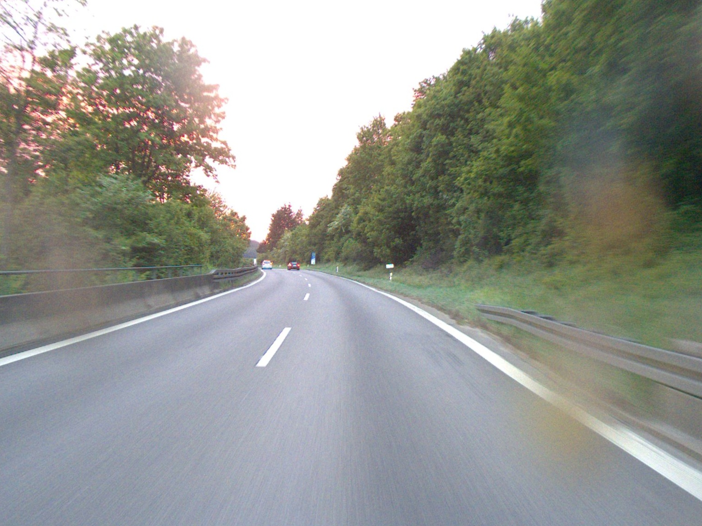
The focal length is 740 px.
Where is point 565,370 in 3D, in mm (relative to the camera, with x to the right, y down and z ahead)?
(2933, 1398, 10109)

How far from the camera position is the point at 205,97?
4782 cm

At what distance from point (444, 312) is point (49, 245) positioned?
66.9ft

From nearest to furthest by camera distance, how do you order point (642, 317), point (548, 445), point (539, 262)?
point (548, 445) → point (642, 317) → point (539, 262)

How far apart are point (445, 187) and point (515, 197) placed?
16.9 m

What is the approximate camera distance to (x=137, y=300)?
65.6 feet

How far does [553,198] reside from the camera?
30.4 metres

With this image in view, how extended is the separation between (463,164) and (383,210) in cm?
1933

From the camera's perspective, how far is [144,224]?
3730 centimetres

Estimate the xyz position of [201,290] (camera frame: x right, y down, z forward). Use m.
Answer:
(-5.93, 1.05, 29.70)

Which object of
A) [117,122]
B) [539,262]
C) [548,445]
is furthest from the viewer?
[117,122]

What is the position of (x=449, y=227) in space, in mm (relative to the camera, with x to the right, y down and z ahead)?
(7042, -2454, 53080)

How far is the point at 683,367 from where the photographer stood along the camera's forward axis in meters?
6.71

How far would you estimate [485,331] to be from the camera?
17.1m

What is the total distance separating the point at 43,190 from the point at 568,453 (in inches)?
1349

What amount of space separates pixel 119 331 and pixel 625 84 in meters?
16.6

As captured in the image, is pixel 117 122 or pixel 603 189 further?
pixel 117 122

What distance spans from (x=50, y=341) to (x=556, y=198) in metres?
22.0

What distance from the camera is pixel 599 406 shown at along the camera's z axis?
27.3 ft

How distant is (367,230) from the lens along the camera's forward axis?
7061cm

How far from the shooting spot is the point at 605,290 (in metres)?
19.5

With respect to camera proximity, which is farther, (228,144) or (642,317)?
(228,144)

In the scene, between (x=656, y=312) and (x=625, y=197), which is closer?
(x=656, y=312)
